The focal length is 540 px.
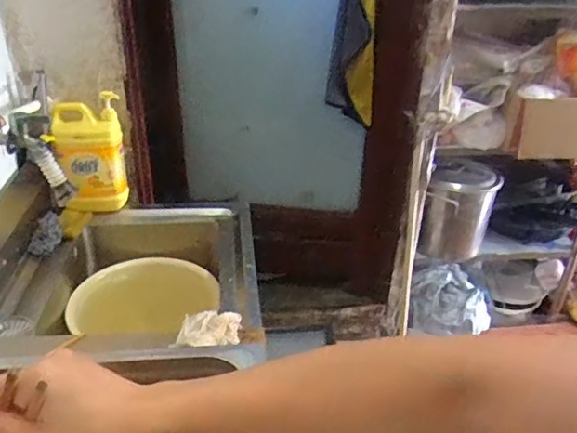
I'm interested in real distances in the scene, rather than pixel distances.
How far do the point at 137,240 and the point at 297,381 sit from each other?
0.967 meters

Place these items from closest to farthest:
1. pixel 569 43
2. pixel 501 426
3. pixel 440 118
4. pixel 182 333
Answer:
pixel 501 426 < pixel 182 333 < pixel 440 118 < pixel 569 43

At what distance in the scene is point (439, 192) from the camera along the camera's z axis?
5.049ft

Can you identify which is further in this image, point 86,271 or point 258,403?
point 86,271

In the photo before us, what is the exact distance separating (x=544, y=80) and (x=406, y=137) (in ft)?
1.557

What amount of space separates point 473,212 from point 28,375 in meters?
1.470

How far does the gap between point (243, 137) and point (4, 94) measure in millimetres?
656

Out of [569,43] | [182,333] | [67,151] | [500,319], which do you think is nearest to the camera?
[182,333]

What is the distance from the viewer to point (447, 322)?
1609 mm

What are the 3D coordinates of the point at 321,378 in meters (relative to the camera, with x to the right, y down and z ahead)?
(0.020, 0.102, 0.337)

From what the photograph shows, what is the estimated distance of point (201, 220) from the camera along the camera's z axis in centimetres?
122.5

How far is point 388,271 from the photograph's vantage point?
1501mm

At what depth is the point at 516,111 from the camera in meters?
1.465

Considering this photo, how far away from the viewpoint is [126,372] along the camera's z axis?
515 millimetres

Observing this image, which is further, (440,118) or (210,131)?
(210,131)

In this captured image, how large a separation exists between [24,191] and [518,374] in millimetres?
1051

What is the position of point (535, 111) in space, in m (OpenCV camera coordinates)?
(0.657, -0.278, 1.461)

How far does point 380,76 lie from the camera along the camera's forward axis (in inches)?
49.47

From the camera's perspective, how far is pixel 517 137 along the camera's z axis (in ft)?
4.880

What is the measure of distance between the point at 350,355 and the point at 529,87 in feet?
4.474

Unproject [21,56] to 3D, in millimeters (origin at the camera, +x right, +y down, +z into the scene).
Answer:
(-577, -347, 1131)

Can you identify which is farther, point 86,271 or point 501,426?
point 86,271

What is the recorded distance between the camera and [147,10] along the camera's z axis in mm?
1326
